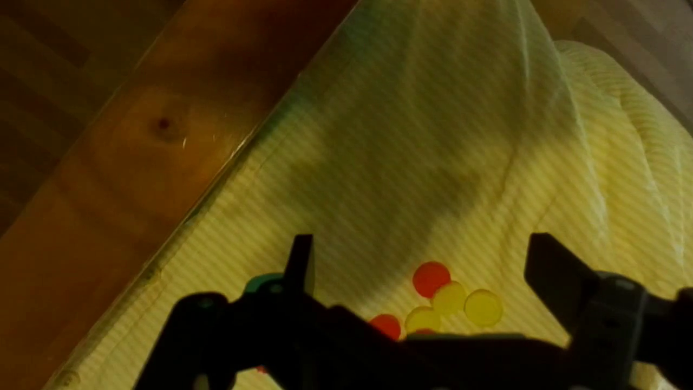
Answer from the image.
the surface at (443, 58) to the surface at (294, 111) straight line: 120 mm
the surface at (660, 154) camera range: 353 mm
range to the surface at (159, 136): 196 mm
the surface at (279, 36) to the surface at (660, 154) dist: 351 mm
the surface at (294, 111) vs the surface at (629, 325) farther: The surface at (294, 111)
